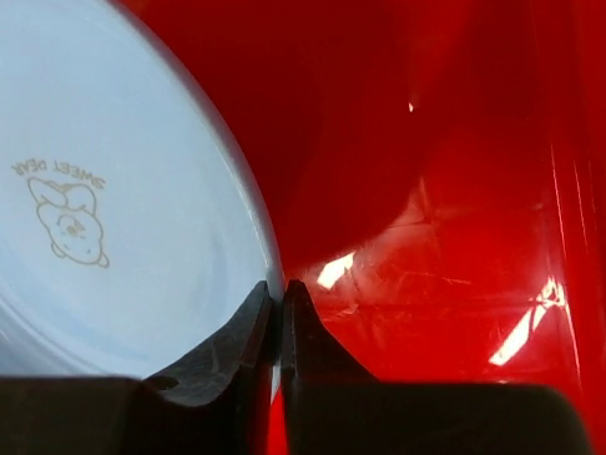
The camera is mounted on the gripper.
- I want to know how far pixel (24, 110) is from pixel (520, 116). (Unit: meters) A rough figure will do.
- 0.16 m
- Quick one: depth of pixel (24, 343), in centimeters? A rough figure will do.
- 21 cm
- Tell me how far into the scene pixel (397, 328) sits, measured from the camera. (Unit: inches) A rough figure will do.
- 9 in
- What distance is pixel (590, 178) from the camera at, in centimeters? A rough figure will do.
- 16 cm
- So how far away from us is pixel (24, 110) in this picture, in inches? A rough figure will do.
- 6 in
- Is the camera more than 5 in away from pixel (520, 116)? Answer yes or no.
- yes
